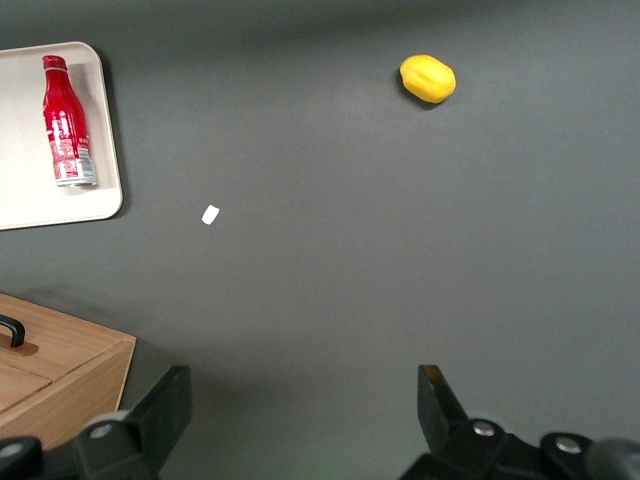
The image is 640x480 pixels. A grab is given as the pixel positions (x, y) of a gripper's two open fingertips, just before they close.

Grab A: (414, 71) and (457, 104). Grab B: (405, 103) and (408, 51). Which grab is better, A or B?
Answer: B

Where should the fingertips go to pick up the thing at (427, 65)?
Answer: [[400, 98], [449, 63]]

